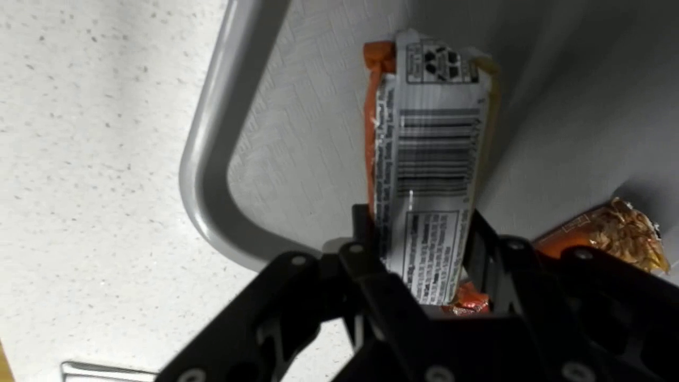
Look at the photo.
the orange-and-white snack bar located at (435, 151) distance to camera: 123 mm.
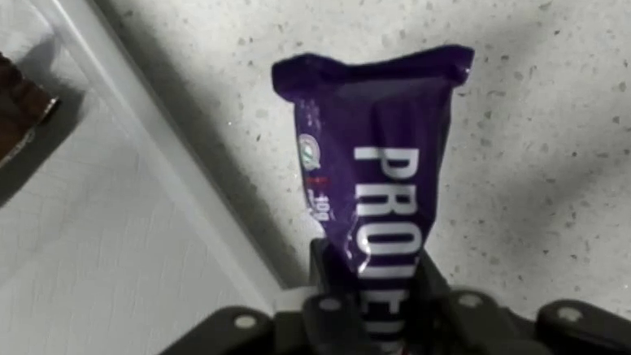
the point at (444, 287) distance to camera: 138 mm.
